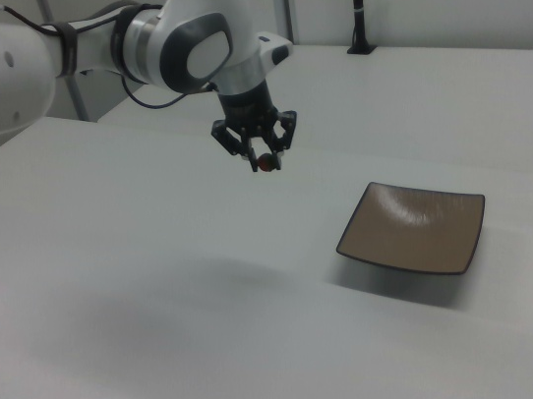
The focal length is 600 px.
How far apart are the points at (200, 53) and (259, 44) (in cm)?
12.7
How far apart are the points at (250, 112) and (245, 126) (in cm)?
4.8
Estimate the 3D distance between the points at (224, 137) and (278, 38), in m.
0.18
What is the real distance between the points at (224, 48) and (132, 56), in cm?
11.6
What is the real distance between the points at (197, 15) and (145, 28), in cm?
6.6
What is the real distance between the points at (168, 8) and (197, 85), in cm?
10.0
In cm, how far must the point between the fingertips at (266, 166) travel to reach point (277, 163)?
2.8
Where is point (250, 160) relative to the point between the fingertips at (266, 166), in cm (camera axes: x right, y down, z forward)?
-2.8, -0.9, -2.0
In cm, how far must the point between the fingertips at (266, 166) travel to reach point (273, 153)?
4.3
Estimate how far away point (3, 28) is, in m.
0.57
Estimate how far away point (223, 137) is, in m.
0.94
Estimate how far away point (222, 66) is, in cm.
80.4
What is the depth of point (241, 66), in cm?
80.5
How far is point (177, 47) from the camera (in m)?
0.71
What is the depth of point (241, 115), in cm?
86.6
